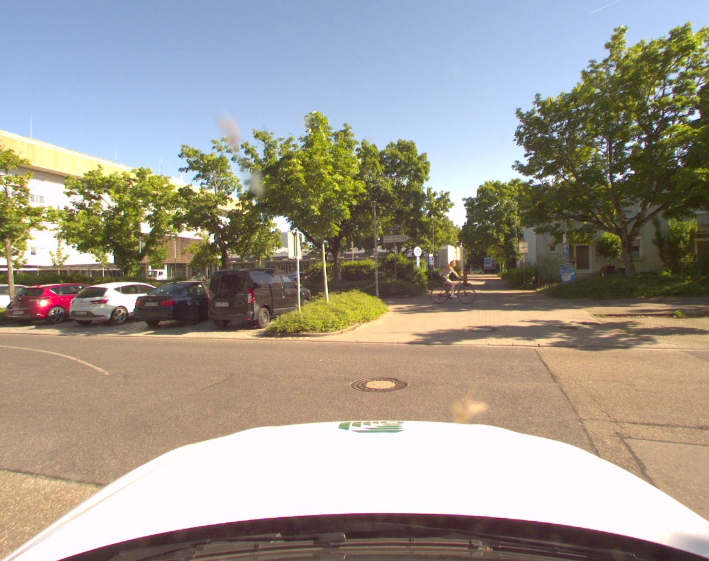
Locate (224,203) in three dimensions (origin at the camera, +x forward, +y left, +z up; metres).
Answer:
(24.11, 7.74, 4.55)

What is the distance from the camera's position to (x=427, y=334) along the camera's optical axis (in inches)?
395

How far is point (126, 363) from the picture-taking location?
308 inches

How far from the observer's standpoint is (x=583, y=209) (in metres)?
21.3

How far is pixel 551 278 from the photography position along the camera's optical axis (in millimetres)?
25475

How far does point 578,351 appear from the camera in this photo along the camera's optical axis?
754cm

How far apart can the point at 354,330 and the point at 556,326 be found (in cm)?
523

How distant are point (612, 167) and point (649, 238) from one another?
34.6 ft

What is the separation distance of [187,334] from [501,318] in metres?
9.19

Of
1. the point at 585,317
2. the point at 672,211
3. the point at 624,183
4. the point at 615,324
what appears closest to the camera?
the point at 615,324

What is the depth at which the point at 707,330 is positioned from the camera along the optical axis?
359 inches

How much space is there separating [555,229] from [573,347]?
1648 centimetres

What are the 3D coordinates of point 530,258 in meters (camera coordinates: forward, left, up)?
(31.63, -14.06, 1.71)

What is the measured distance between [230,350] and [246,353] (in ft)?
2.32

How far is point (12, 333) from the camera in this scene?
1347 cm

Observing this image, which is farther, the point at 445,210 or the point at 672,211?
the point at 445,210

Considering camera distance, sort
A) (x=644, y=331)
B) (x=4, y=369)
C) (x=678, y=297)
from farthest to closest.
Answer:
(x=678, y=297) > (x=644, y=331) > (x=4, y=369)

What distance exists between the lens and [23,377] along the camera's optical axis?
22.6 ft

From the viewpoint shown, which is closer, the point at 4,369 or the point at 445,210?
the point at 4,369

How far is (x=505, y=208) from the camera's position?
45.8m

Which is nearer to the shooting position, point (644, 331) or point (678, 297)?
point (644, 331)

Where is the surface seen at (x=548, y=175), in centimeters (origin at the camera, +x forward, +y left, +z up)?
(1812, -893, 478)

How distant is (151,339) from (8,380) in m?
4.42
